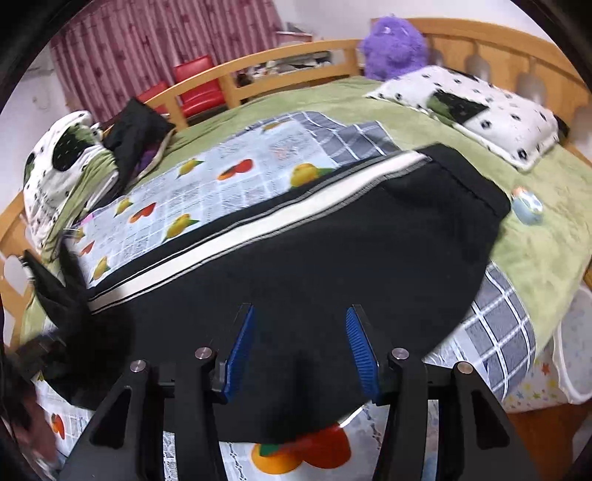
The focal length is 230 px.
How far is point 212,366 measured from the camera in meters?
0.07

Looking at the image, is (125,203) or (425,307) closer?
(425,307)

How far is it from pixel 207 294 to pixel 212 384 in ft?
0.65

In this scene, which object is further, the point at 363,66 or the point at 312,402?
the point at 363,66

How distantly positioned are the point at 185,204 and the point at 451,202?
17.92 inches

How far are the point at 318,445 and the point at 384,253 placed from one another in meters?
0.19

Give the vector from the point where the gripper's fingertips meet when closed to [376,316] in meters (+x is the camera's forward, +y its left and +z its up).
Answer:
(0.054, -0.064, -0.019)

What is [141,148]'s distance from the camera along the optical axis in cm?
61.5

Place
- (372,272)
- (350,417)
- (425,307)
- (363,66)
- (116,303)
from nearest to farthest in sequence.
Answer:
(350,417), (425,307), (372,272), (116,303), (363,66)

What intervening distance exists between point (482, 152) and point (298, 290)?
490mm

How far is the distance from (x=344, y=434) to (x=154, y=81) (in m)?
2.64

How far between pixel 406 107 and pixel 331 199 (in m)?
0.58

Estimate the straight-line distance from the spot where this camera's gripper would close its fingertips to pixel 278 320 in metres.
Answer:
0.08

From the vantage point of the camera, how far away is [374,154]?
1.184ft

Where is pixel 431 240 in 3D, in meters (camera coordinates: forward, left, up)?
(0.206, -0.134, 0.012)

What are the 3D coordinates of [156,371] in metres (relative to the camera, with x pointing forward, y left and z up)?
(0.064, 0.054, -0.045)

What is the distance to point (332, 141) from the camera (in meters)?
0.40

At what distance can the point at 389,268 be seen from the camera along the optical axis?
205 millimetres

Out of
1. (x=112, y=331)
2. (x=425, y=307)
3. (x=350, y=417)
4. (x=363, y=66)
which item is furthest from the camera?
(x=363, y=66)

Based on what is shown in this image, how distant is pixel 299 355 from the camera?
0.18 metres

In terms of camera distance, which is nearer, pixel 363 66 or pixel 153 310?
pixel 153 310

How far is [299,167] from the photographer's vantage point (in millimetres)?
394

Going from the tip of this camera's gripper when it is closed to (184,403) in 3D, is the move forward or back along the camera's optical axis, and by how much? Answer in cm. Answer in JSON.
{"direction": "back", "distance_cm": 8.0}

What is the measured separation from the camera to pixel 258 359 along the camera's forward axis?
184 millimetres

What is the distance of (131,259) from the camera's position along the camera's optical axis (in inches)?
13.87

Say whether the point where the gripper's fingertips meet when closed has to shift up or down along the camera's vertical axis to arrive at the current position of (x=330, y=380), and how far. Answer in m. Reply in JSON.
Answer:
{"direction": "down", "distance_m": 0.066}

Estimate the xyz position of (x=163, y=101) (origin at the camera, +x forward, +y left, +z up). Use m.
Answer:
(0.736, 0.630, 0.691)
